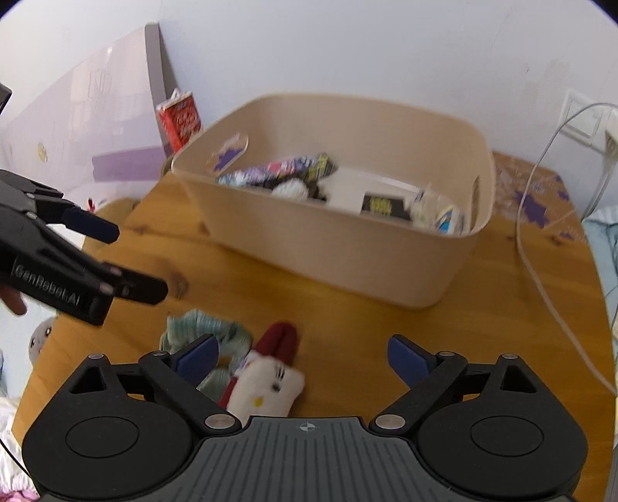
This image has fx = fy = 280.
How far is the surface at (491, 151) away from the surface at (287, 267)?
437 mm

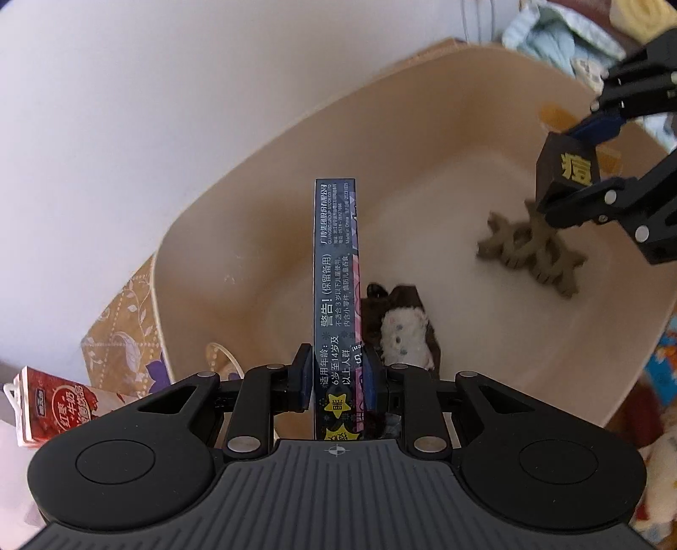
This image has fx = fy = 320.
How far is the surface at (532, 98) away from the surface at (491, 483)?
253 mm

